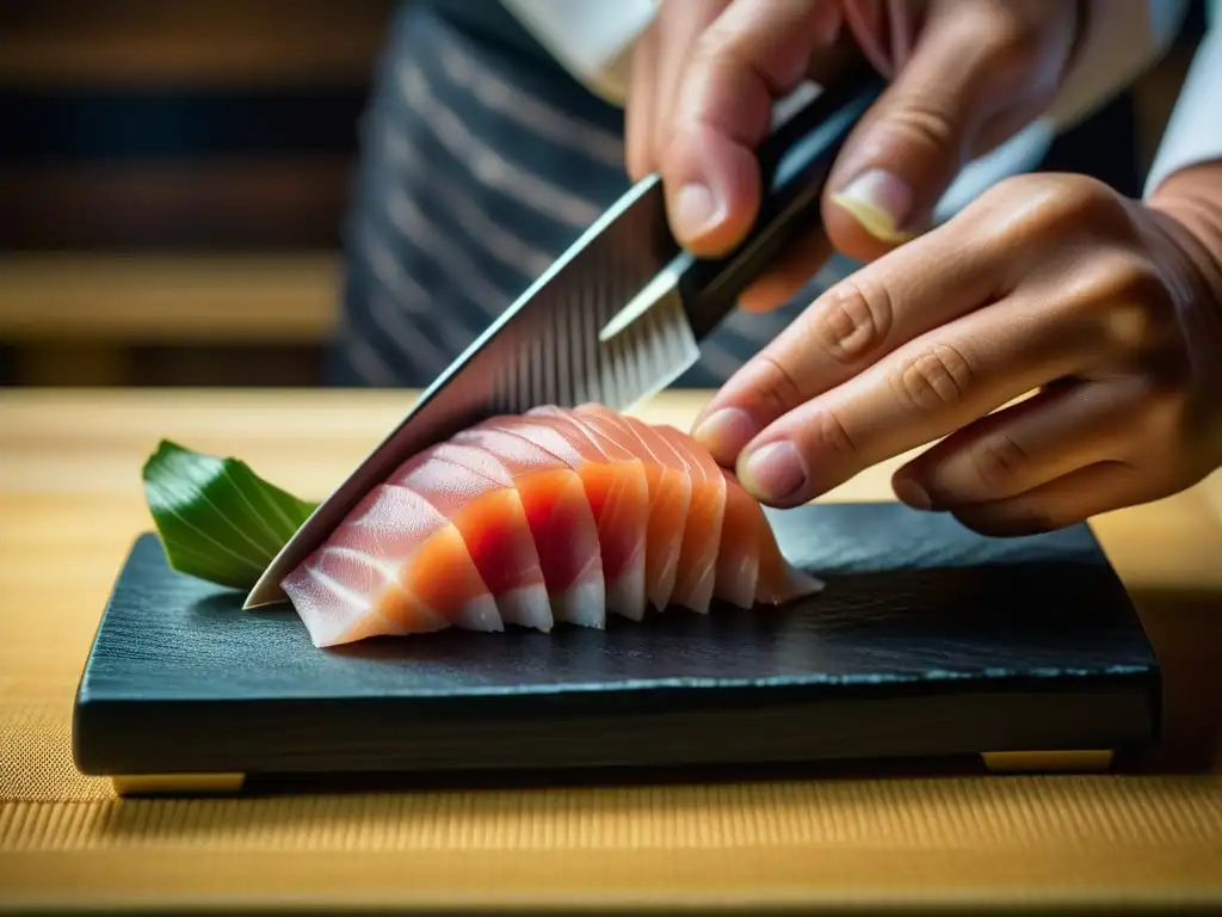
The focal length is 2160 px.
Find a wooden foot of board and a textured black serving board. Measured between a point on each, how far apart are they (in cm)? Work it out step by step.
Wooden foot of board: pixel (1049, 761), depth ≈ 46.0 cm
Textured black serving board: pixel (653, 678), depth ≈ 45.1 cm
Difference across the image ≈ 8.6 cm
Depth difference = 46.0 − 45.1 = 0.9 cm
Straight-line distance = √(difference across the image² + depth difference²) = √(8.6² + 0.9²) = 8.6 cm
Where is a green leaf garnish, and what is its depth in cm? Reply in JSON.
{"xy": [217, 515], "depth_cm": 50.1}
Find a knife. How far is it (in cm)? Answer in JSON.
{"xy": [610, 308], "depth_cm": 51.7}
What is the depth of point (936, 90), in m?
0.506
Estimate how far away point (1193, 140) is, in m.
0.565
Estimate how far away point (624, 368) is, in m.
0.530
